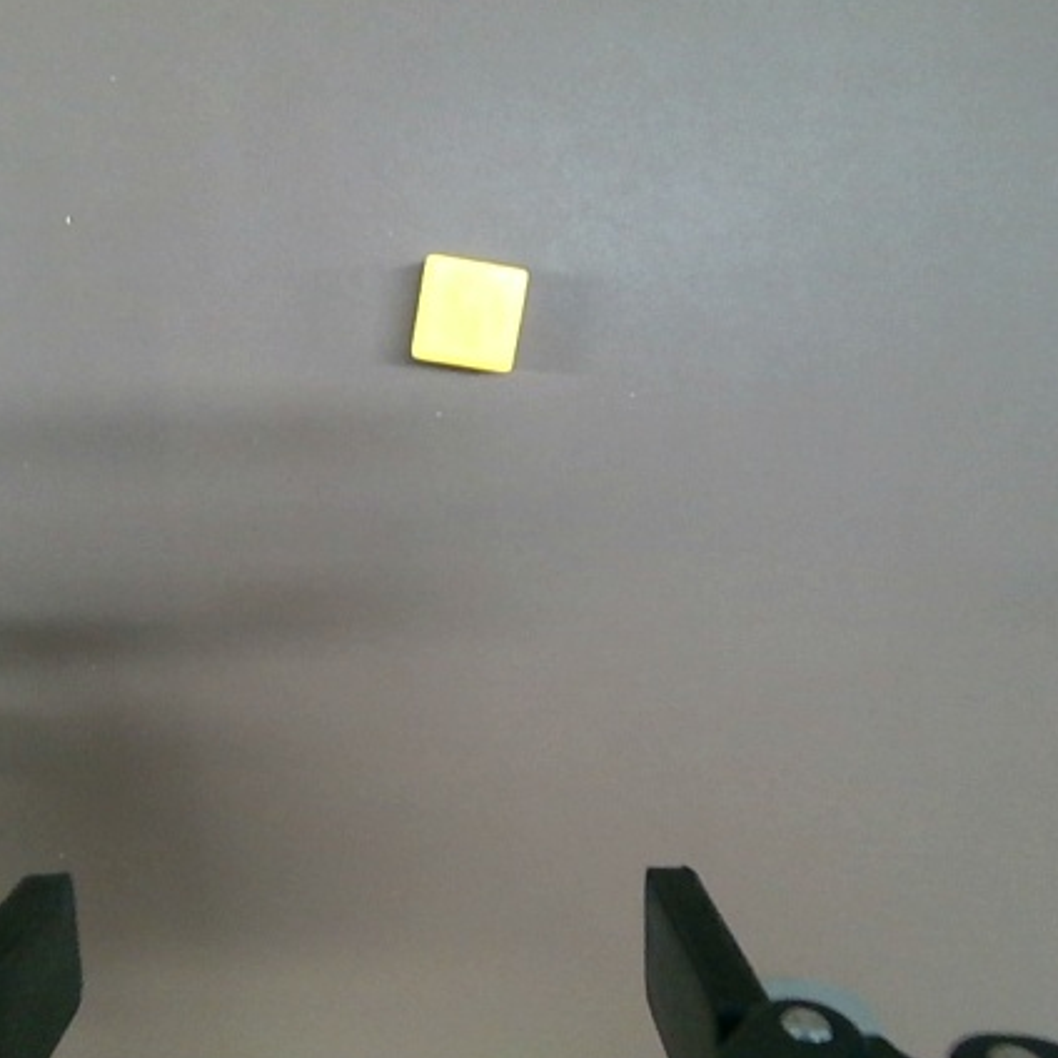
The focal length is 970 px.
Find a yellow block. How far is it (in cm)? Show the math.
Location: (472, 300)
Endpoints: (460, 365), (478, 261)
Span in pixels = sqrt((478 - 460)^2 + (365 - 261)^2) = 106 px
Real span: about 5.0 cm
Distance = focal length * real span / span in pixels = 970 * 5.0 / 106 = 45.8 cm
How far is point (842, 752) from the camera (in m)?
0.56
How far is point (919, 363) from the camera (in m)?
0.51
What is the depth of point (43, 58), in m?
0.48
